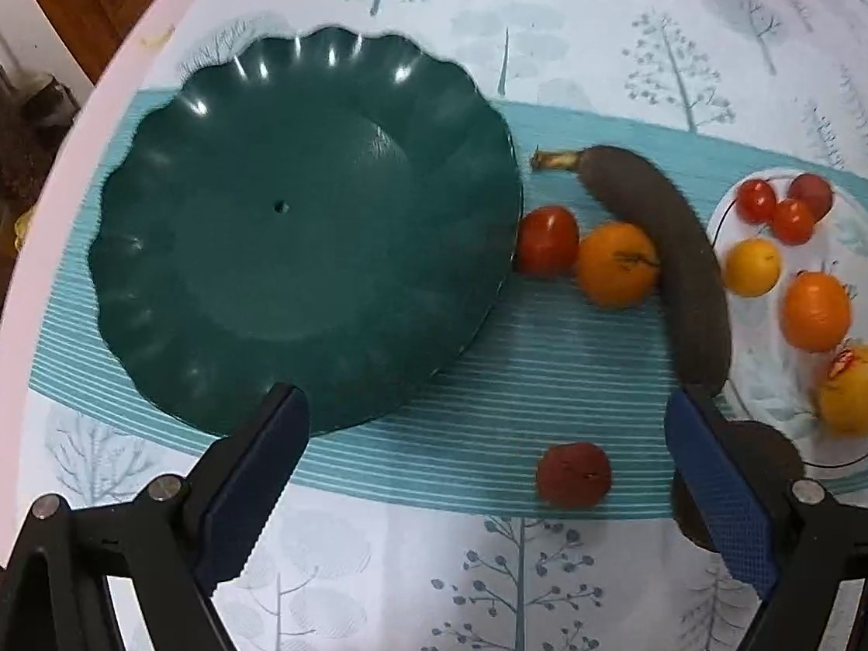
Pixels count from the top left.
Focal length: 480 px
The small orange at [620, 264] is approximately 0.038 metres in width.
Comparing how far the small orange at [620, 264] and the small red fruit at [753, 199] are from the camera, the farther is the small red fruit.
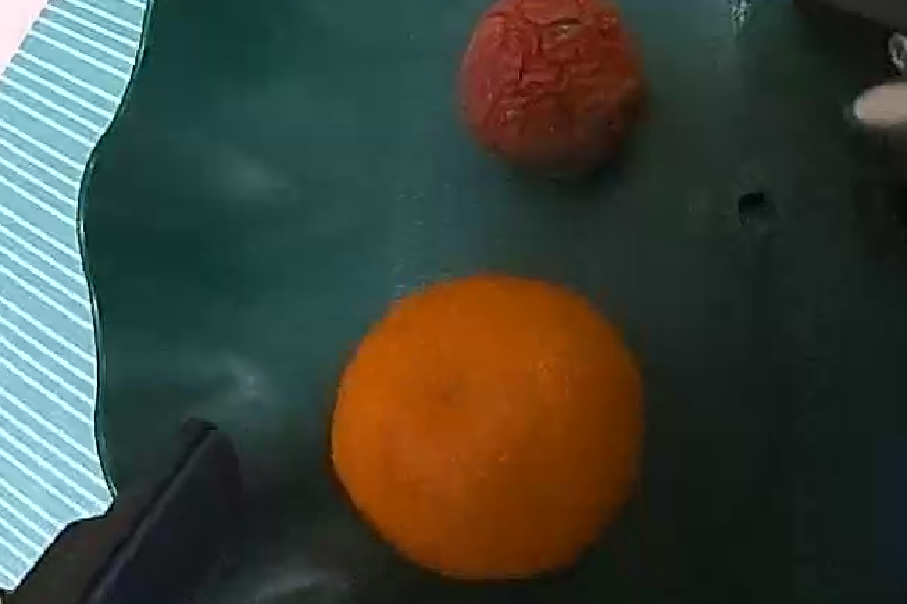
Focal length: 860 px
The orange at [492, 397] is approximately 0.043 metres in width.
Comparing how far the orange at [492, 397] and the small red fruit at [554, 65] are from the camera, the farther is the small red fruit.
